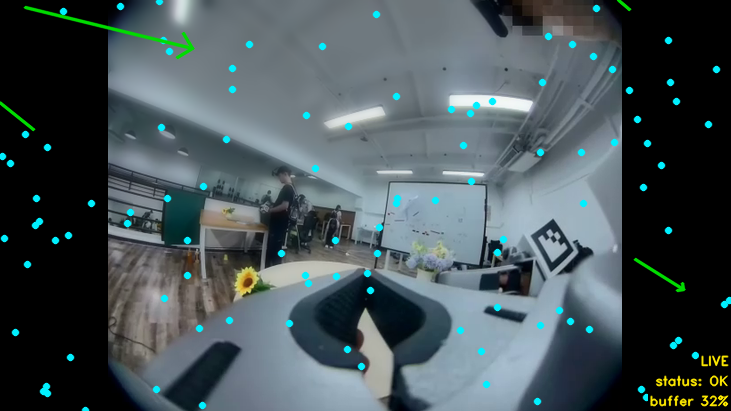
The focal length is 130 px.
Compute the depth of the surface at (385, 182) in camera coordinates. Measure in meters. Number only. 4.93
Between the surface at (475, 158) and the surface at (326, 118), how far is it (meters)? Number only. 4.27
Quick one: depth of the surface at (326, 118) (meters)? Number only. 2.98
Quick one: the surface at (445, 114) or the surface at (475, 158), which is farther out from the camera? surface at (475, 158)
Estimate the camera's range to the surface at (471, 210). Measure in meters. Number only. 1.19
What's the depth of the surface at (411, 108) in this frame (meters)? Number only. 2.34
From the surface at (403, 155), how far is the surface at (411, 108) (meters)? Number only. 1.77
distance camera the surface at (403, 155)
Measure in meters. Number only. 4.04
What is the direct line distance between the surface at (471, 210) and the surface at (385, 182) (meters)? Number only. 3.87
